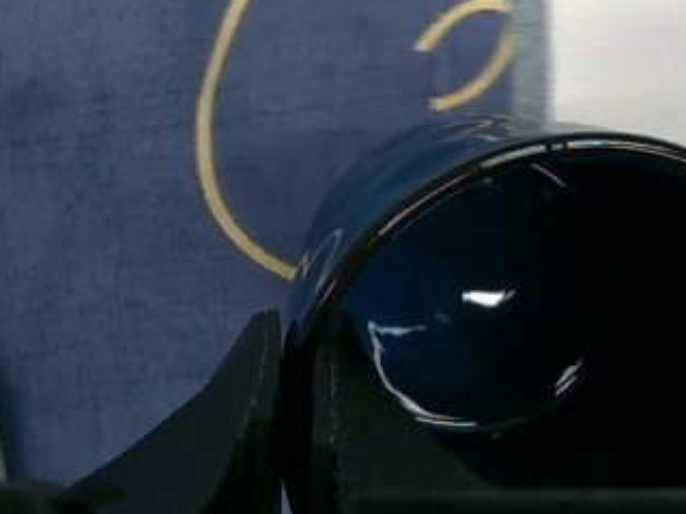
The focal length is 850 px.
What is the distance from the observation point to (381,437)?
0.089 m

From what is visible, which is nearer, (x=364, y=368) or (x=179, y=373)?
(x=364, y=368)

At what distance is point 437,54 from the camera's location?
26.2cm

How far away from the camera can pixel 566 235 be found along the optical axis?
0.635ft

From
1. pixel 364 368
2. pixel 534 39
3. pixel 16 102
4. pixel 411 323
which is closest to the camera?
pixel 364 368

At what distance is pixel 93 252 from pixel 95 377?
3.8 centimetres

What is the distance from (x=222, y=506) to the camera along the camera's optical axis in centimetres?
6.9

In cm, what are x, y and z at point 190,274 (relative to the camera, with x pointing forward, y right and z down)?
(25.8, -4.6, 0.5)

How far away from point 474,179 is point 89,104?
15.6 cm

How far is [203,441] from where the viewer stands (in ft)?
0.290

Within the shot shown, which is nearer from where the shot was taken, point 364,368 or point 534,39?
point 364,368

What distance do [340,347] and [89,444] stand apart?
16.6 centimetres

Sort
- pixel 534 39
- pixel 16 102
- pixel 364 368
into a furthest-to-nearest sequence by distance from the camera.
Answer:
pixel 534 39, pixel 16 102, pixel 364 368

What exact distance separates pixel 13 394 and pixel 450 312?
5.38 inches

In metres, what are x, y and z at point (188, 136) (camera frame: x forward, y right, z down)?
(0.251, -0.046, -0.036)

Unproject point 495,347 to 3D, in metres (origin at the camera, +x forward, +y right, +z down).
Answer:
(0.201, 0.036, 0.021)

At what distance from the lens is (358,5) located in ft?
0.837

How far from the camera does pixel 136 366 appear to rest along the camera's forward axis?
26.0cm

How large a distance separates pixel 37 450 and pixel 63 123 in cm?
9.8

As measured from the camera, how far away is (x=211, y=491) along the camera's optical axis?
73 mm

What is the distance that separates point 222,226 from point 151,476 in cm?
18.2

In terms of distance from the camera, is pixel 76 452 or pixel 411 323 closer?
pixel 411 323

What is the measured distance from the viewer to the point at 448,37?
262 mm
